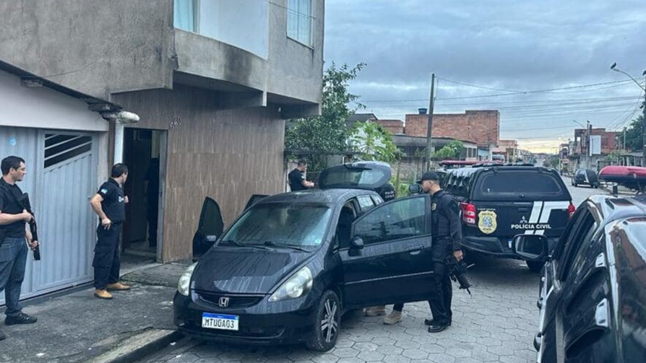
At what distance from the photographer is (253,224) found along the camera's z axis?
6.41 meters

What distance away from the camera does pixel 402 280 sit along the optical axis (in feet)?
19.4

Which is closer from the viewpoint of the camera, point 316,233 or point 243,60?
point 316,233

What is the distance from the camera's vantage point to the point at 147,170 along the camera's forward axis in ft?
34.3

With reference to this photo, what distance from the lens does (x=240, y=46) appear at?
396 inches

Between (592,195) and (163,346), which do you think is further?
(163,346)

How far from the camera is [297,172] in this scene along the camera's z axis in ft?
38.5

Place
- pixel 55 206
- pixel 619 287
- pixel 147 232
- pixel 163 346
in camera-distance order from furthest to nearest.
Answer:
pixel 147 232, pixel 55 206, pixel 163 346, pixel 619 287

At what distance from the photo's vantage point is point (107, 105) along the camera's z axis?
7.24 m

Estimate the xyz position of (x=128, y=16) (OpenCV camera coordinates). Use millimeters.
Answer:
(-2817, -2392, 7687)

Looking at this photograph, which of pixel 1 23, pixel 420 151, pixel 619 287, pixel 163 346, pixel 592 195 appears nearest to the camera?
pixel 619 287

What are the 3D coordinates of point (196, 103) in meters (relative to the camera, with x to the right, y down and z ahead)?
(-2.34, -1.44, 9.76)

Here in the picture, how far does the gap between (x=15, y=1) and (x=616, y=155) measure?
55894 mm

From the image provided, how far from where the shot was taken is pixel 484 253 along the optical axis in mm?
8220

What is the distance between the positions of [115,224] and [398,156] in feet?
57.3

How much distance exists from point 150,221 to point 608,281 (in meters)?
9.36

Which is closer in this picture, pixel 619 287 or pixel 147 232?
pixel 619 287

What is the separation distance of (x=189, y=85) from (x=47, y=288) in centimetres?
419

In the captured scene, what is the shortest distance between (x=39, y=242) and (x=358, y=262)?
4.09 metres

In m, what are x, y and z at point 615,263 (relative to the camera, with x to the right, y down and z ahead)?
(1.24, 0.34, 2.22)

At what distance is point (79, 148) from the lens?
739cm

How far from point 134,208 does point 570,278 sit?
29.9 ft

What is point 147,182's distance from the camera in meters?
10.4
